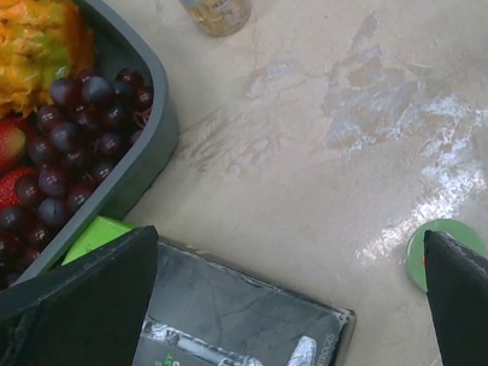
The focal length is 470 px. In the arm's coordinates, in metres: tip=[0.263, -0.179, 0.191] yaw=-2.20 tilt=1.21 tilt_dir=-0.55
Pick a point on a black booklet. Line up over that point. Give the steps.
Black booklet: pixel (236, 362)
Going straight down, the gripper lands at: (356, 291)
Gap right in the picture ≈ -0.062 m
Gap up in the picture ≈ -0.042 m
Picture right, in the arm's axes = (cos(yaw), sin(yaw)) = (cos(-2.20), sin(-2.20)) = (-0.589, -0.808)
Picture up, in the arm's axes = (-sin(yaw), cos(yaw)) = (0.808, -0.589)
Move = gap right · picture right + gap up · picture up = -0.062 · (-0.589, -0.808) + (-0.042) · (0.808, -0.589) = (0.003, 0.075) m
New position = tip + move = (0.263, -0.179) + (0.003, 0.075) = (0.266, -0.104) m
Distance to move = √(0.003² + 0.075²) = 0.075 m
Lined up to begin with (within 0.02 m)? 0.075 ≥ 0.02, so no
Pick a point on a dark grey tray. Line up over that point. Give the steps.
Dark grey tray: pixel (147, 155)
Going straight down, the gripper lands at: (356, 291)
Gap right in the picture ≈ -0.133 m
Gap up in the picture ≈ 0.088 m
Picture right, in the arm's axes = (cos(yaw), sin(yaw)) = (cos(-2.20), sin(-2.20)) = (-0.589, -0.808)
Picture up, in the arm's axes = (-sin(yaw), cos(yaw)) = (0.808, -0.589)
Move = gap right · picture right + gap up · picture up = -0.133 · (-0.589, -0.808) + 0.088 · (0.808, -0.589) = (0.149, 0.056) m
New position = tip + move = (0.263, -0.179) + (0.149, 0.056) = (0.412, -0.123) m
Distance to move = √(0.149² + 0.056²) = 0.159 m
Lined up to begin with (within 0.02 m)? 0.159 ≥ 0.02, so no
